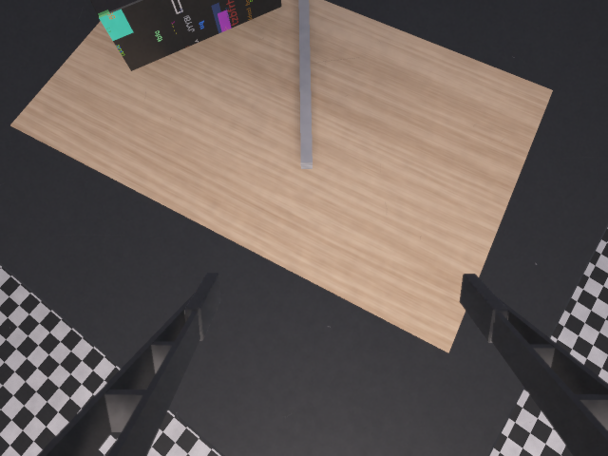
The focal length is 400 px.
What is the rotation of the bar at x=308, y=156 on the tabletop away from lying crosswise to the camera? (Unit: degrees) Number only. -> 89
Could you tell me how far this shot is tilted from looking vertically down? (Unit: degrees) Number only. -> 18
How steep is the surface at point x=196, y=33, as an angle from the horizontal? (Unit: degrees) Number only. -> 90
